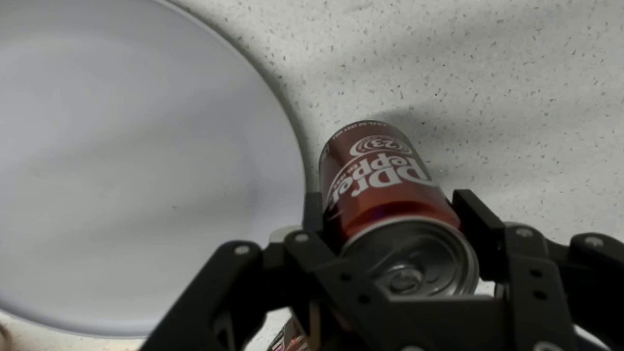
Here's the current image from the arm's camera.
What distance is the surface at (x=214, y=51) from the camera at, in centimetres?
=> 22.1 centimetres.
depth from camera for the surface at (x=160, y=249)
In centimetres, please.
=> 28.9 centimetres from the camera.
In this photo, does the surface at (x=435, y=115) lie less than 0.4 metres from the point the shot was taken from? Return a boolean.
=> true
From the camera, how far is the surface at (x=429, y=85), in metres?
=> The surface at (x=429, y=85) sits about 0.251 metres away.
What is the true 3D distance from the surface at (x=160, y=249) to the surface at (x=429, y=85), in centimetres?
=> Estimated: 22.8 centimetres.
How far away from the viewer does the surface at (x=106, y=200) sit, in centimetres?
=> It's 26.7 centimetres away.
